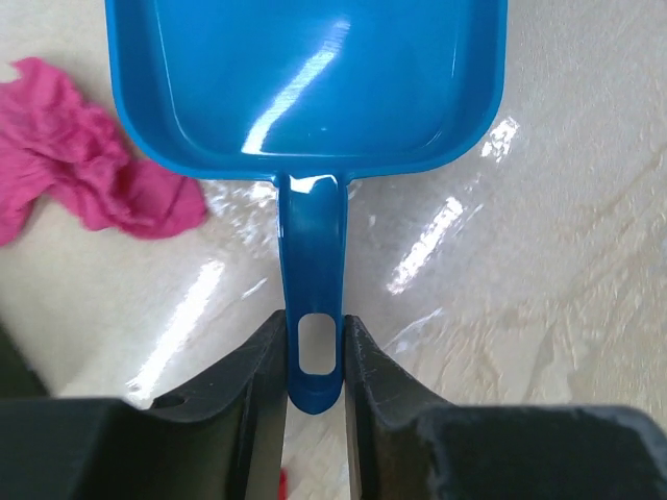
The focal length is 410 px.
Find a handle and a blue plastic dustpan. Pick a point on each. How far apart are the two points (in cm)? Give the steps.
Handle: pixel (311, 202), depth ≈ 13.1 cm
Blue plastic dustpan: pixel (309, 96), depth ≈ 14.0 cm
Offset across the image ≈ 3.8 cm
Depth offset = 14.0 - 13.1 = 0.9 cm
Straight-line distance = √(offset across the image² + depth offset²) = √(3.8² + 0.9²) = 3.9 cm
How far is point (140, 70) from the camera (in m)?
0.129
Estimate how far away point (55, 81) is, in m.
0.138
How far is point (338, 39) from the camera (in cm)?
13.7
